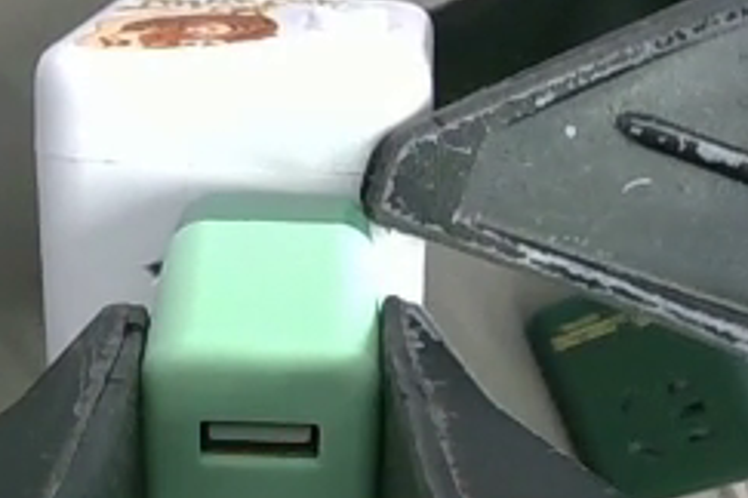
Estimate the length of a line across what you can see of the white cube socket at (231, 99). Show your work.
Actual span ≈ 6.3 cm
Edges: (41, 202), (412, 3)
Apparent span = sqrt((412 - 41)^2 + (202 - 3)^2) = 421 px
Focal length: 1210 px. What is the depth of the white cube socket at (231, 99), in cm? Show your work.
Distance = focal length * actual span / apparent span = 1210 * 6.3 / 421 = 18.1 cm
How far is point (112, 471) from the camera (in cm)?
9.3
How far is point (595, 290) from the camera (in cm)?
16.8
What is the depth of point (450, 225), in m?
0.163
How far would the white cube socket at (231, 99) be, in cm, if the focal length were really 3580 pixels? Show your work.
Distance = focal length * actual span / apparent span = 3580 * 6.3 / 421 = 53.6 cm
